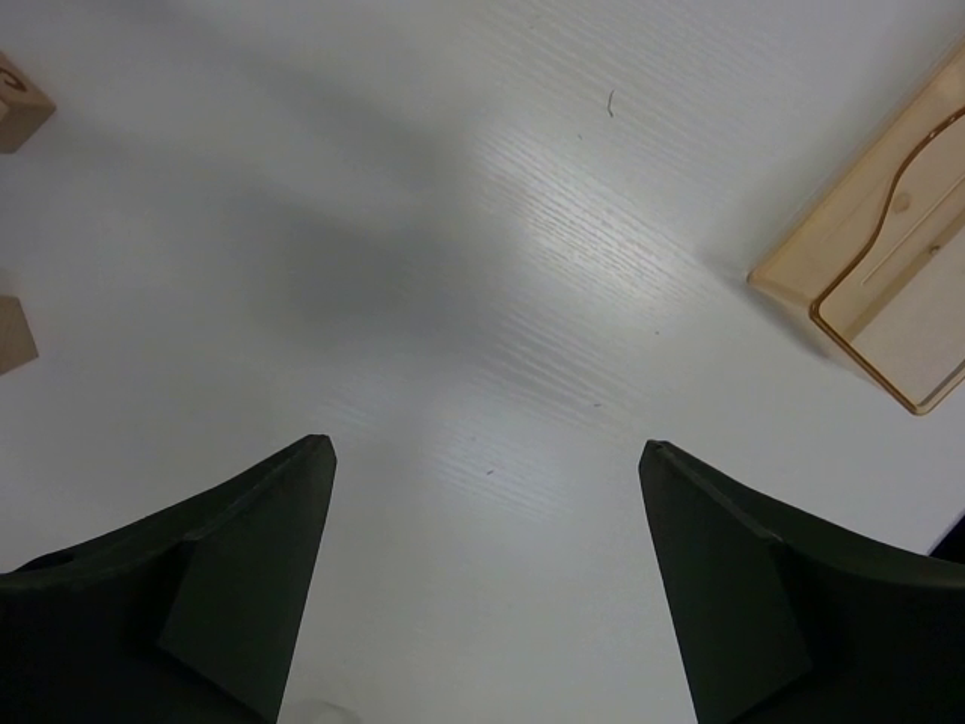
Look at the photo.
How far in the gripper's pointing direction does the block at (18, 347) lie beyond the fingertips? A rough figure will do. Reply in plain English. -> 105 millimeters ahead.
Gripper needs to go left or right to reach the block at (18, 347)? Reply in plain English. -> left
